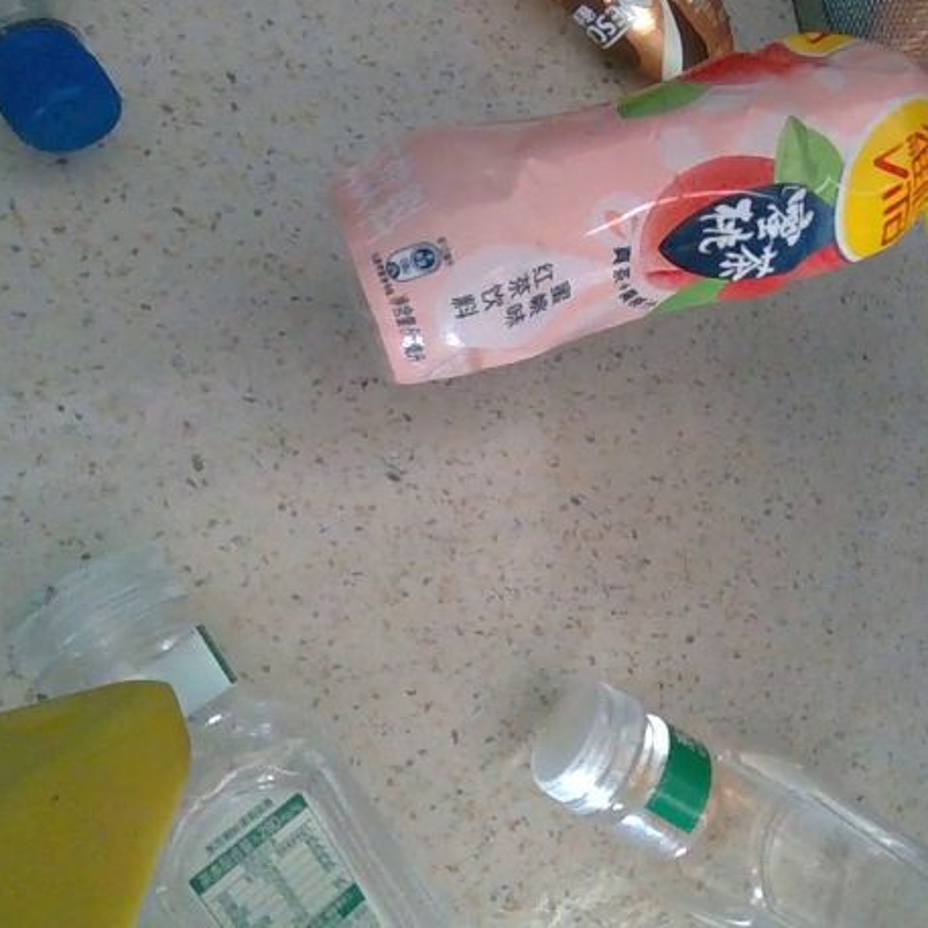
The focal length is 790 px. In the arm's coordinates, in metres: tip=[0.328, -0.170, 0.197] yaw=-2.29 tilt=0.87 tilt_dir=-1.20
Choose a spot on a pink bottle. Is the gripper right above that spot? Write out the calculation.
Pink bottle: at (624, 238)
Going straight down, the gripper lands at: (296, 685)
Offset right in the image ≈ 0.051 m
Offset up in the image ≈ 0.113 m
Image right, in the arm's axes = (cos(yaw), sin(yaw)) = (cos(-2.29), sin(-2.29)) = (-0.659, -0.752)
Image up, in the arm's axes = (-sin(yaw), cos(yaw)) = (0.752, -0.659)
Move = offset right × image right + offset up × image up = 0.051 × (-0.659, -0.752) + 0.113 × (0.752, -0.659) = (0.051, -0.113) m
Target = tip + move = (0.328, -0.170) + (0.051, -0.113) = (0.379, -0.283) m
Length of the move = √(0.051² + (-0.113)²) = 0.124 m
Lined up (within 0.02 m)? 0.124 ≥ 0.02, so no
